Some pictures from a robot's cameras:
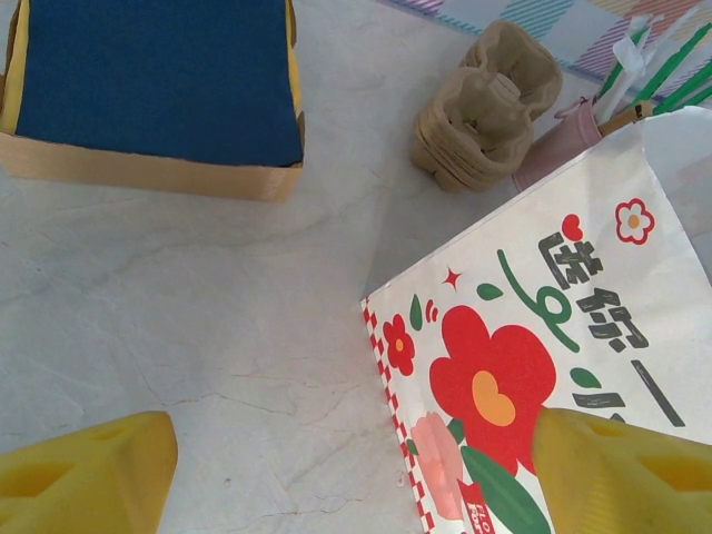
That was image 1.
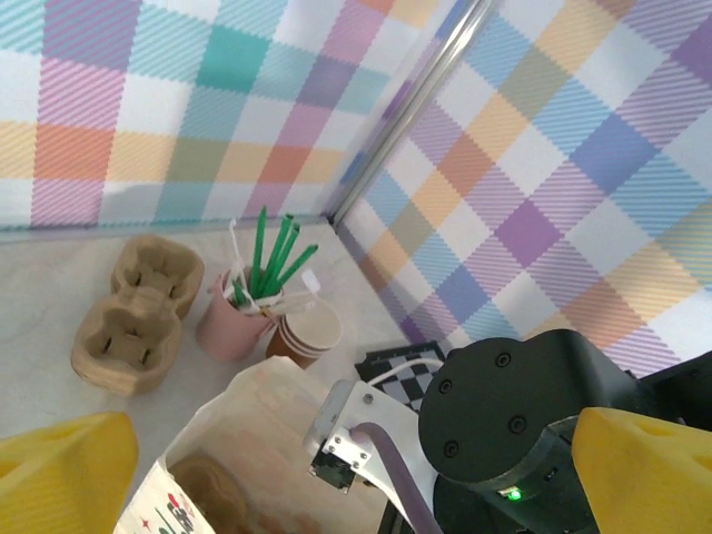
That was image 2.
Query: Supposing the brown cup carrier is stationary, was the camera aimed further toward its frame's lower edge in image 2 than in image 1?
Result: no
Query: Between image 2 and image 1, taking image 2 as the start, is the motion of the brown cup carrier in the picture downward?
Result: no
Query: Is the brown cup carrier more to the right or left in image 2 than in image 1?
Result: left
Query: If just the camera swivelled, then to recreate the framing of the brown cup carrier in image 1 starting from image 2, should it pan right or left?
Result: left
